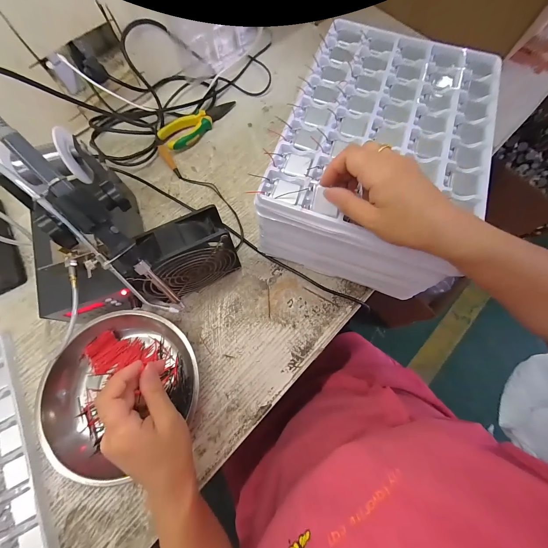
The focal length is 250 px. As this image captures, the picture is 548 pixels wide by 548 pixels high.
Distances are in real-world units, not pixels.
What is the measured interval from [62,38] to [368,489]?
2.259 ft

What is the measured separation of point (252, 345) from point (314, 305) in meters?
0.105

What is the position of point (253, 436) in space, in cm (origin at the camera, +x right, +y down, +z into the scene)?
(-3.7, 28.7, 44.1)

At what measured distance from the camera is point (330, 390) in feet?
1.423

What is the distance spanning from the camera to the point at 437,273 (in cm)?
27.0

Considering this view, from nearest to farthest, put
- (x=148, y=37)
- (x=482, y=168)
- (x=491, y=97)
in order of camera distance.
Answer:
(x=482, y=168), (x=491, y=97), (x=148, y=37)

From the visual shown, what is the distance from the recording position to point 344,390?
0.421 meters

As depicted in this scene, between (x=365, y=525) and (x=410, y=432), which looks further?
(x=410, y=432)

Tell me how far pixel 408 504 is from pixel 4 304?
54.2 cm

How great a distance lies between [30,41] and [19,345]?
0.413 metres

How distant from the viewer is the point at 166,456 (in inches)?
8.86

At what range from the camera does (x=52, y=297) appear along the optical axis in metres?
0.298

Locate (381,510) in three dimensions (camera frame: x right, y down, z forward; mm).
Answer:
(95, 209, 221)

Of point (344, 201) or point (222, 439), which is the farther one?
point (222, 439)

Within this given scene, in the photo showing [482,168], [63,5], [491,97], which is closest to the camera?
[482,168]

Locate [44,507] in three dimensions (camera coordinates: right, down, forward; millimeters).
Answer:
(-262, 267, 287)

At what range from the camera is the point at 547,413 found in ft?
0.657

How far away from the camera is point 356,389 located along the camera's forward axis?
408mm

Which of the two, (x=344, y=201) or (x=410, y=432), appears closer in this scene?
(x=344, y=201)

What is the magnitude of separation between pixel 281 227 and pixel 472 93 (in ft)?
0.975

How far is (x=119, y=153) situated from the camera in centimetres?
43.3

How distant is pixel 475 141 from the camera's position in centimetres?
29.6

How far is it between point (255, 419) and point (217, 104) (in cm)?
53.2
